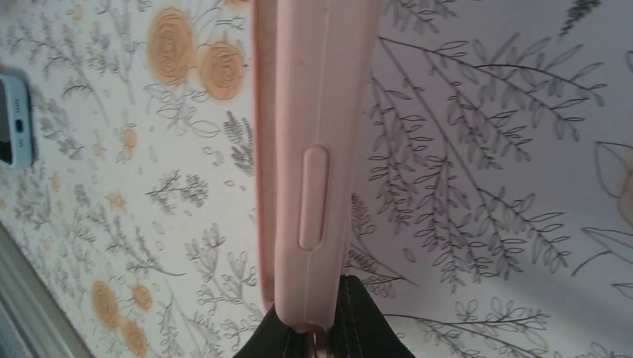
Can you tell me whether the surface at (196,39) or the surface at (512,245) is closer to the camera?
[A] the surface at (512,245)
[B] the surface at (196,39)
[A] the surface at (512,245)
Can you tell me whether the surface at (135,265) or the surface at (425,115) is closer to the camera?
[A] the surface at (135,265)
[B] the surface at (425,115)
[B] the surface at (425,115)
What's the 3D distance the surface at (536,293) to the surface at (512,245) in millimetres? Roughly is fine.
17 mm
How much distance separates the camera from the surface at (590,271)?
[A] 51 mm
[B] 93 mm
[B] 93 mm
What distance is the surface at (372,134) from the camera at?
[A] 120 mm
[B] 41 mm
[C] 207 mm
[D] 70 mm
[A] 120 mm
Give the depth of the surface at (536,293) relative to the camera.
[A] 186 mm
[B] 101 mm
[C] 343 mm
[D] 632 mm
[B] 101 mm
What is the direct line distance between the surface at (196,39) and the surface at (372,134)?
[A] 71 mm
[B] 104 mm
[B] 104 mm
